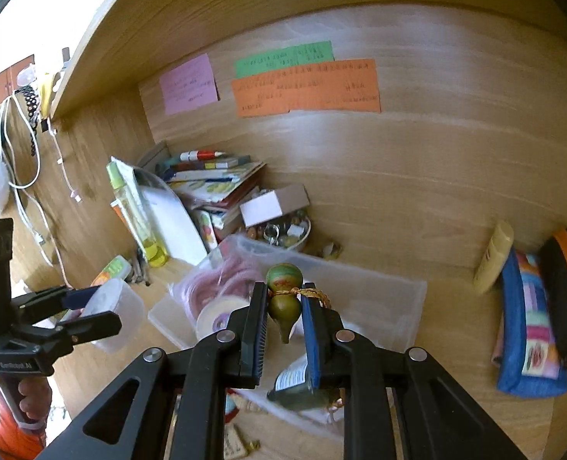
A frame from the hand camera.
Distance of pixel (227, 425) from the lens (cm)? 18.0 cm.
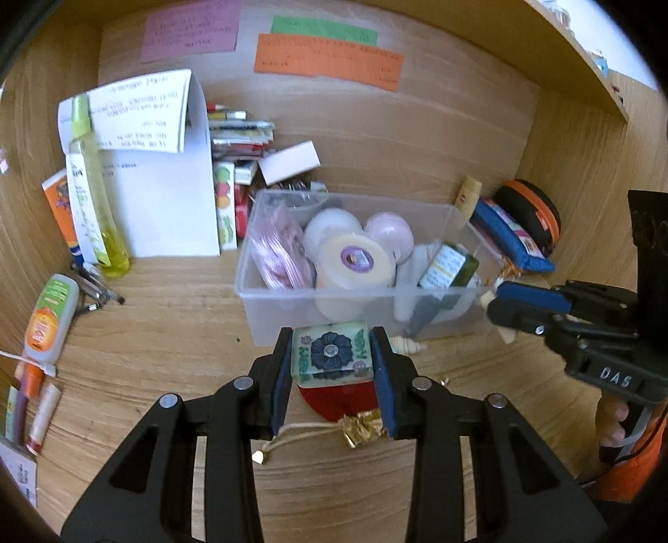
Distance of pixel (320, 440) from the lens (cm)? 15.6 cm.
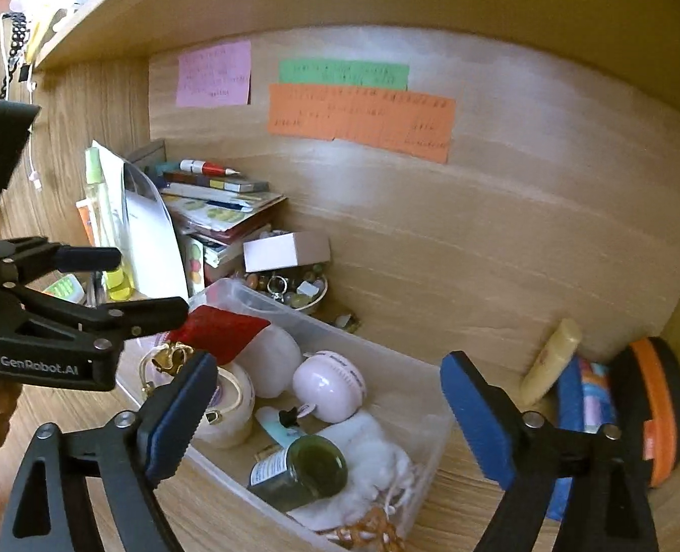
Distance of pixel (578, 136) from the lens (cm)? 19.7 cm.
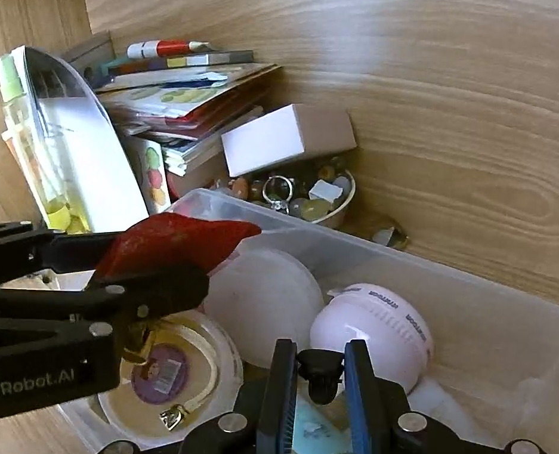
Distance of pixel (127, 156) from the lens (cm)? 27.8 cm.
